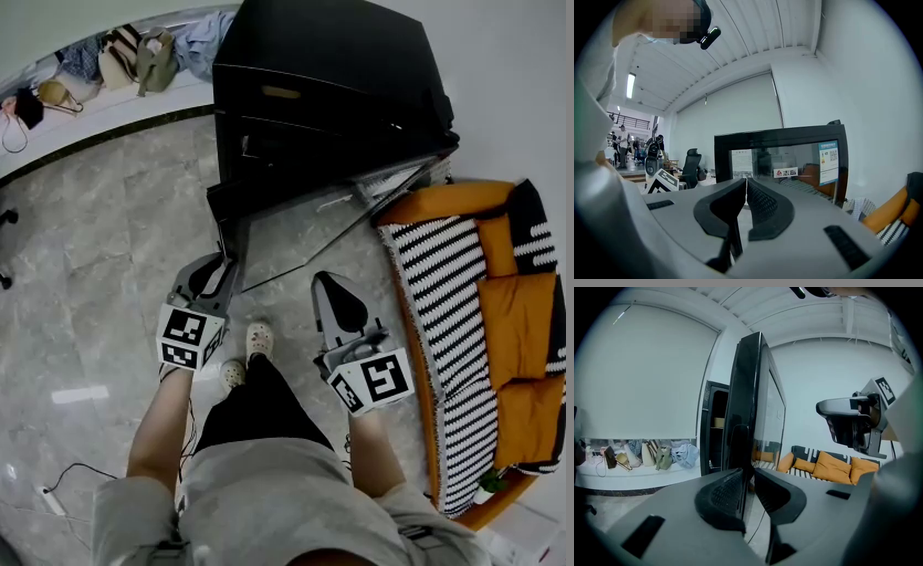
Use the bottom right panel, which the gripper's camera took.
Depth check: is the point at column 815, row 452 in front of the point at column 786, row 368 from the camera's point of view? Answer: Yes.
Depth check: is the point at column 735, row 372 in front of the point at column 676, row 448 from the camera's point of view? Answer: Yes.
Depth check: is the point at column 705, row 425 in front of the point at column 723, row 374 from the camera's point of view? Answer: Yes.
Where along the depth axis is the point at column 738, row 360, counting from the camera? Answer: Approx. 9.7 cm.
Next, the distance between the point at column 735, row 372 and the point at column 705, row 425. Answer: Approx. 22.4 cm.
